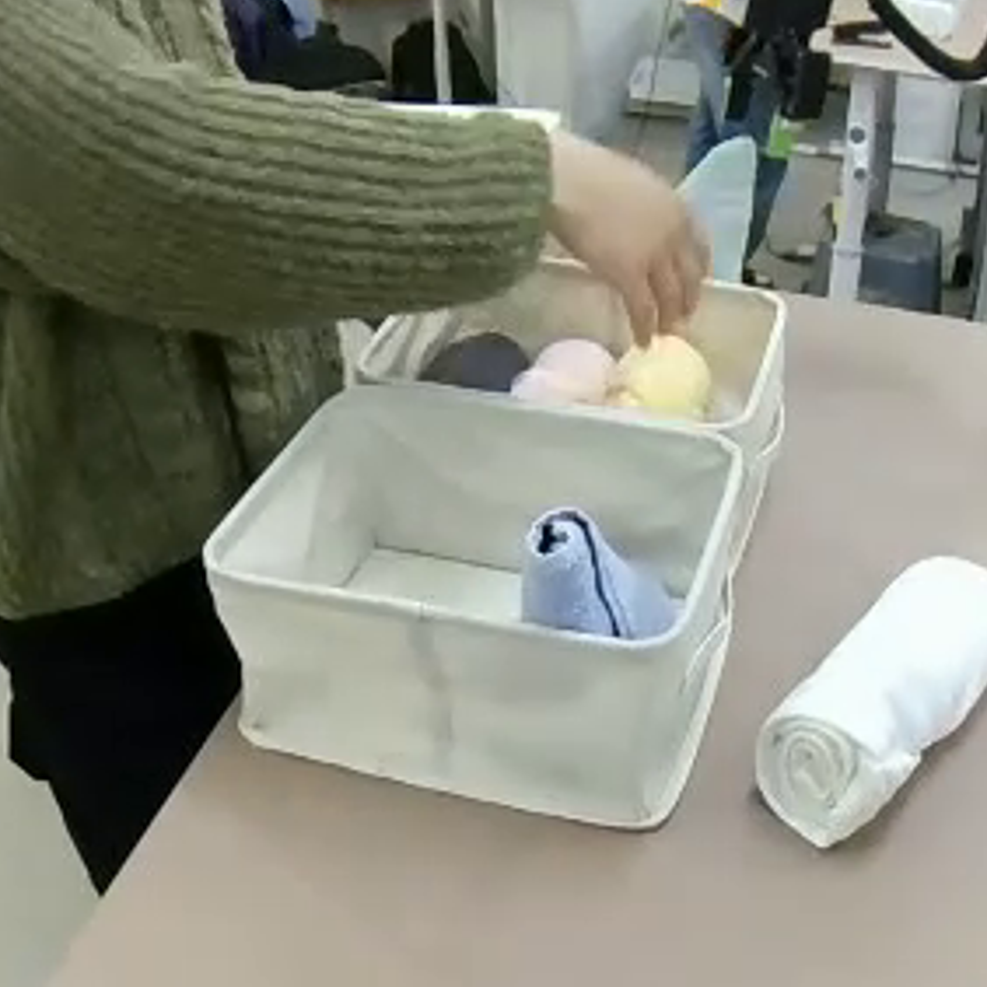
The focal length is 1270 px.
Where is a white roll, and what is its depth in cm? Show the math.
Location: (911, 670)
Edge pixels: (833, 647), (934, 740)
Size in the image = √((934 − 833)² + (740 − 647)²) = 137 px
True size ≈ 8.0 cm
Distance = focal length × true size / size in the image = 1270 × 8.0 / 137 = 74.2 cm
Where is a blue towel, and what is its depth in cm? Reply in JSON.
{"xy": [575, 589], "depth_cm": 64.5}
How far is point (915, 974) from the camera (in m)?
0.643
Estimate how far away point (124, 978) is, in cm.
65.2
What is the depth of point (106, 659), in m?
0.890
